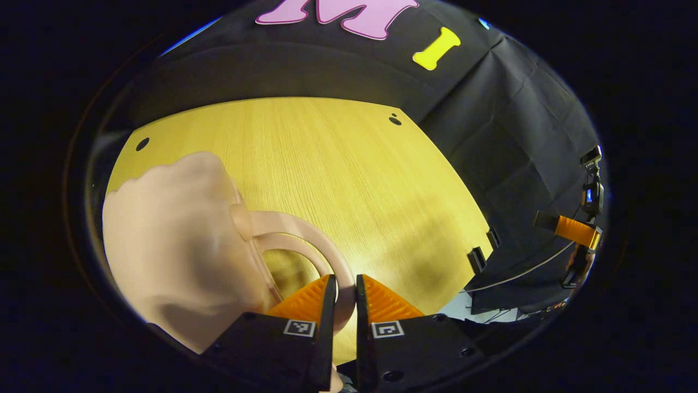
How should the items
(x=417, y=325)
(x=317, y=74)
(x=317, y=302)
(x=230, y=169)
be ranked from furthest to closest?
(x=317, y=74) > (x=230, y=169) > (x=317, y=302) > (x=417, y=325)

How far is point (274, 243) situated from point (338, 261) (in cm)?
6.9

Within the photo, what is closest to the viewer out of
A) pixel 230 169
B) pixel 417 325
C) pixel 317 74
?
pixel 417 325

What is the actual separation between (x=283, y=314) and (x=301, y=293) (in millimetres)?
30

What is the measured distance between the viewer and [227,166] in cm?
27.5

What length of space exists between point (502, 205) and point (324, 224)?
91.8cm

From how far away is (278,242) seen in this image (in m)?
0.161

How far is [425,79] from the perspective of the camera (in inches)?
21.19

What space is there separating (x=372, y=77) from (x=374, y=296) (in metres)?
0.678

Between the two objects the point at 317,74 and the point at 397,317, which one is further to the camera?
the point at 317,74

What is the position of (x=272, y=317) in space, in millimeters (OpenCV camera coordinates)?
(-41, 68, 63)

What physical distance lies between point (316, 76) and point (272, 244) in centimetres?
53.3

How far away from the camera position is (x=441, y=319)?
0.061 metres

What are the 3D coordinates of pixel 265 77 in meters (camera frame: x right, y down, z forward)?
(-0.241, -0.385, 0.324)

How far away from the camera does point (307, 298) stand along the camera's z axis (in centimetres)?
9.8

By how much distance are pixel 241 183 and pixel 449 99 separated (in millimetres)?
1029

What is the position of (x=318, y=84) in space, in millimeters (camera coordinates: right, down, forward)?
(-111, -417, 442)

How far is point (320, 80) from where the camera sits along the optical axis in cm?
42.4

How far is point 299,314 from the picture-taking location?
0.251ft

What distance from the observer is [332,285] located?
12.1 centimetres

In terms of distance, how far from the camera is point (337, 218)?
0.313 meters

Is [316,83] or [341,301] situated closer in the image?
[341,301]

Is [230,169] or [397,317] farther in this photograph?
[230,169]
